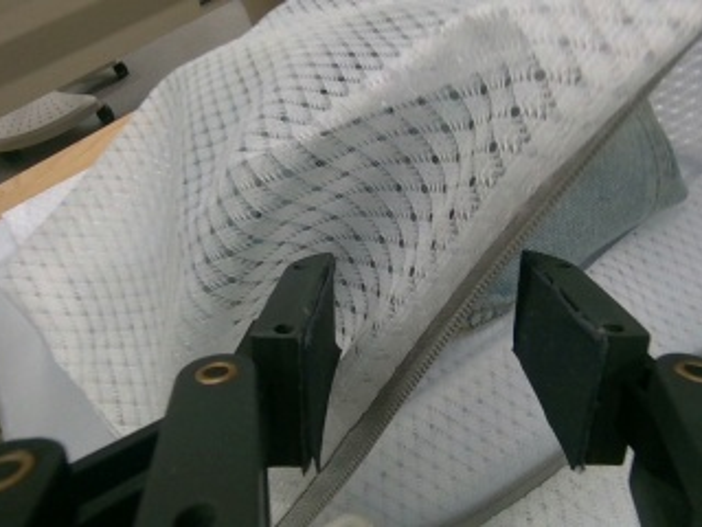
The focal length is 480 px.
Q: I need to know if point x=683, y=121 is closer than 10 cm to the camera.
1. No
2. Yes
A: 1. No
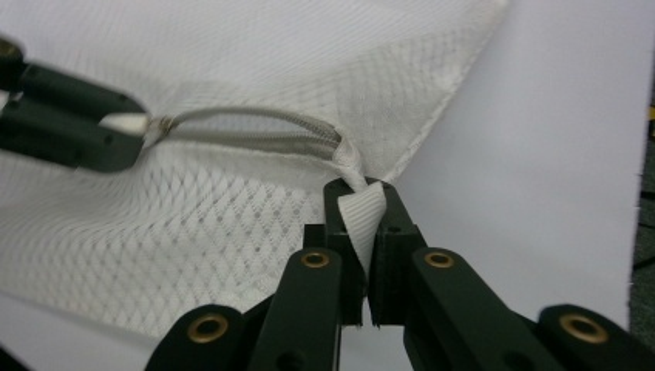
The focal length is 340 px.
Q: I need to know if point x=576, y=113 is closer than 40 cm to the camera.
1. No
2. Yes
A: 2. Yes
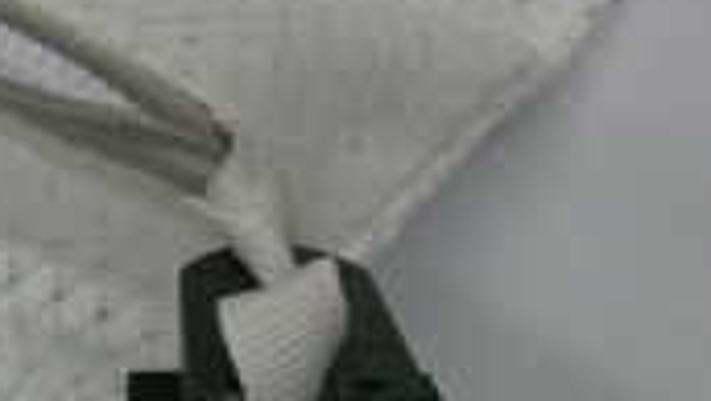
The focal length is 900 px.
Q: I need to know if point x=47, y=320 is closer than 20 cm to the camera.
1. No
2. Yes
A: 2. Yes
